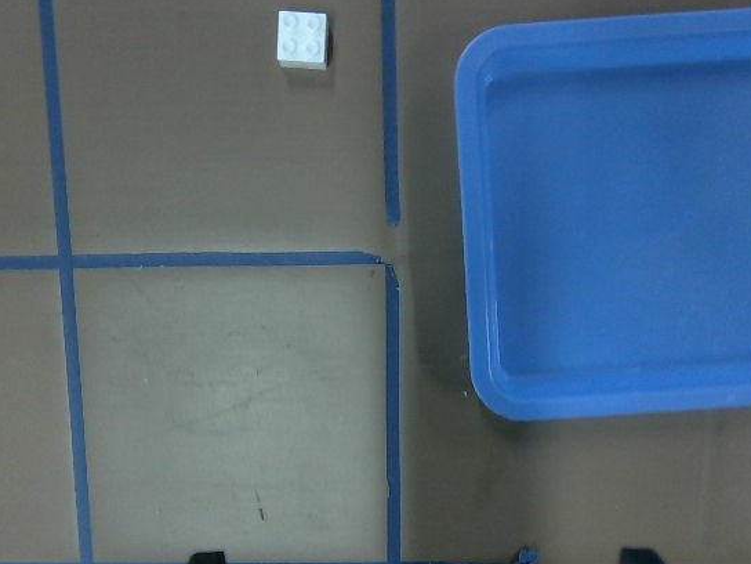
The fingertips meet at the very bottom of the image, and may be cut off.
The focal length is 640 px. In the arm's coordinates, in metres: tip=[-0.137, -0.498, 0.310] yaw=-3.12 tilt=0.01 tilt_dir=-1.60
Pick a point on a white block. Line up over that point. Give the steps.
White block: pixel (300, 29)
Spot straight below the gripper: (396, 360)
Gap right in the image ≈ -0.060 m
Gap up in the image ≈ 0.230 m
Image right, in the arm's axes = (cos(yaw), sin(yaw)) = (cos(-3.12), sin(-3.12)) = (-1.000, -0.022)
Image up, in the arm's axes = (-sin(yaw), cos(yaw)) = (0.022, -1.000)
Move = gap right * image right + gap up * image up = -0.060 * (-1.000, -0.022) + 0.230 * (0.022, -1.000) = (0.065, -0.229) m
New position = tip + move = (-0.137, -0.498) + (0.065, -0.229) = (-0.072, -0.727) m
Distance to move = sqrt(0.065^2 + (-0.229)^2) = 0.238 m
Lined up already (within 0.02 m)? 0.238 >= 0.02, so no
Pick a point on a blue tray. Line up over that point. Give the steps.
Blue tray: pixel (638, 149)
Spot straight below the gripper: (396, 360)
Gap right in the image ≈ 0.176 m
Gap up in the image ≈ 0.148 m
Image right, in the arm's axes = (cos(yaw), sin(yaw)) = (cos(-3.12), sin(-3.12)) = (-1.000, -0.022)
Image up, in the arm's axes = (-sin(yaw), cos(yaw)) = (0.022, -1.000)
Move = gap right * image right + gap up * image up = 0.176 * (-1.000, -0.022) + 0.148 * (0.022, -1.000) = (-0.173, -0.152) m
New position = tip + move = (-0.137, -0.498) + (-0.173, -0.152) = (-0.310, -0.650) m
Distance to move = sqrt((-0.173)^2 + (-0.152)^2) = 0.230 m
Lined up already (within 0.02 m)? 0.230 >= 0.02, so no
